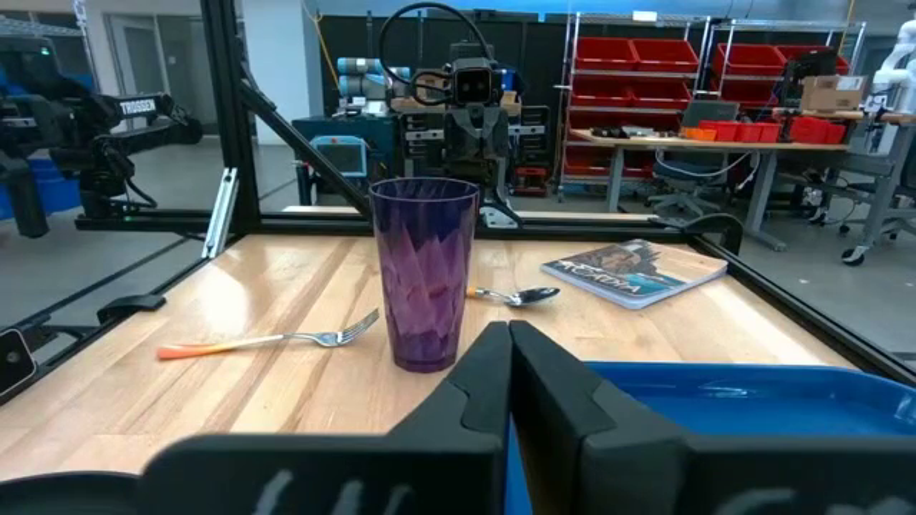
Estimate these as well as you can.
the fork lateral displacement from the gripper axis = Left by 12.9cm
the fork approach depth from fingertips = 29.7cm
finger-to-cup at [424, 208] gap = 24.1cm
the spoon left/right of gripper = Right
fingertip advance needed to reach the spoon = 38.0cm
